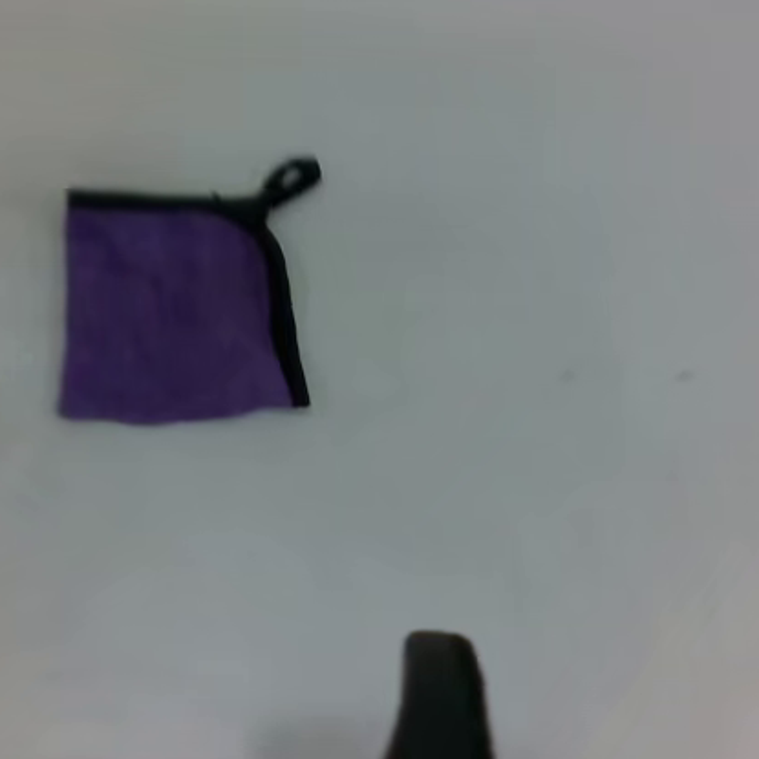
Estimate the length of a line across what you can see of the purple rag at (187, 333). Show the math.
Real size ≈ 11.3 cm
Edge pixels: (184, 422), (193, 197)
Size in pixels = √((193 - 184)² + (422 - 197)²) = 225 px
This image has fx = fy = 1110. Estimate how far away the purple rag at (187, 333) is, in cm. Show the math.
Depth = focal length × real size / size in pixels = 1110 × 11.3 / 225 = 55.7 cm
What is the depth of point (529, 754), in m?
0.49
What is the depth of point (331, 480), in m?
0.52
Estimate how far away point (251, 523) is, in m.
0.51
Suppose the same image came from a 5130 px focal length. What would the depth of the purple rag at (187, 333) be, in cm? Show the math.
Depth = focal length × real size / size in pixels = 5130 × 11.3 / 225 = 257.6 cm
